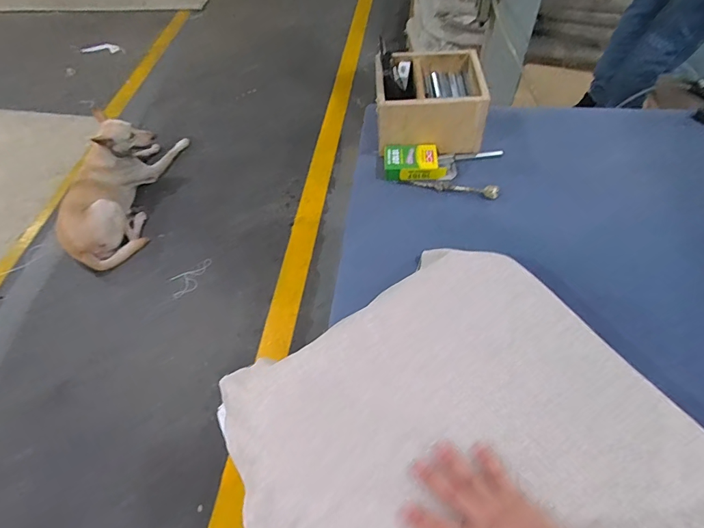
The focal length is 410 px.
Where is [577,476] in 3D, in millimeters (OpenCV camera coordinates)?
(271, 254, 493)

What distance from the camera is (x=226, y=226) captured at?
1.816 m

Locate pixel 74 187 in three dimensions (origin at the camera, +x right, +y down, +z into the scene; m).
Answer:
(-1.228, -0.338, 1.822)

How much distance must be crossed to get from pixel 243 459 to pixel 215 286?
1.174 meters

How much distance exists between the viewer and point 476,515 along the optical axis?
0.465 metres

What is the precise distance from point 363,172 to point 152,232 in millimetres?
1315

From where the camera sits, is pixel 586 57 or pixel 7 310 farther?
pixel 586 57

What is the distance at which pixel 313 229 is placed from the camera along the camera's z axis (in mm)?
1812

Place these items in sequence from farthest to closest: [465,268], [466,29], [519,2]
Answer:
[466,29], [519,2], [465,268]

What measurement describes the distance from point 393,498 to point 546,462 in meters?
0.193

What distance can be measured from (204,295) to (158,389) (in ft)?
1.263

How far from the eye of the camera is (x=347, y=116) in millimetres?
2210

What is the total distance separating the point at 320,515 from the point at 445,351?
262mm

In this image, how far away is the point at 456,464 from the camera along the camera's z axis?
1.648 feet

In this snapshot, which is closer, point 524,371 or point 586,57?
point 524,371

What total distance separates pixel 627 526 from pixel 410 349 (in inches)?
12.16

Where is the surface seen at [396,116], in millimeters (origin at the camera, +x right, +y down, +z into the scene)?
(92, -303, 847)

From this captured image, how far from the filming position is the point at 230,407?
2.077 feet

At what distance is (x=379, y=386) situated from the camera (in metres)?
0.564

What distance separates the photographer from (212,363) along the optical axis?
4.849 ft

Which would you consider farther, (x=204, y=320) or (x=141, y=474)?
(x=204, y=320)

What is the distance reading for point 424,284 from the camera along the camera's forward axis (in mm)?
633

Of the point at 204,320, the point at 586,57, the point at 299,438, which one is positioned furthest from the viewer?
the point at 586,57
